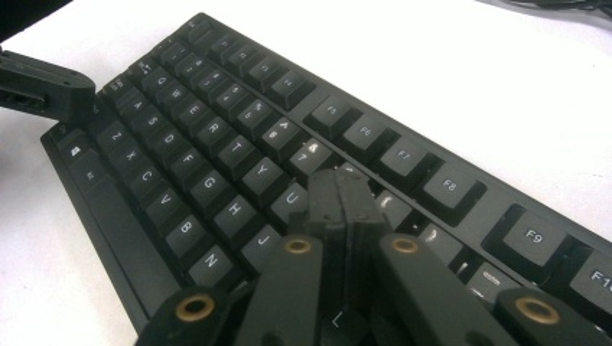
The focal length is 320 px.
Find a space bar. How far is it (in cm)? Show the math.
Position in the image: (136, 255)
Edges: (114, 256), (148, 236)
Size in the image = sqrt((148 - 114)^2 + (256 - 236)^2) = 39 px
Real size ≈ 1.6 cm
Distance from the camera = focal length * real size / size in the image = 320 * 1.6 / 39 = 13.1 cm
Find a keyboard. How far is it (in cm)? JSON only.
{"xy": [201, 147], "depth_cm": 14.9}
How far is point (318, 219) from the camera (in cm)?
7.4
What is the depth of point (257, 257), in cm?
11.1
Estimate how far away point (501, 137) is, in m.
0.137
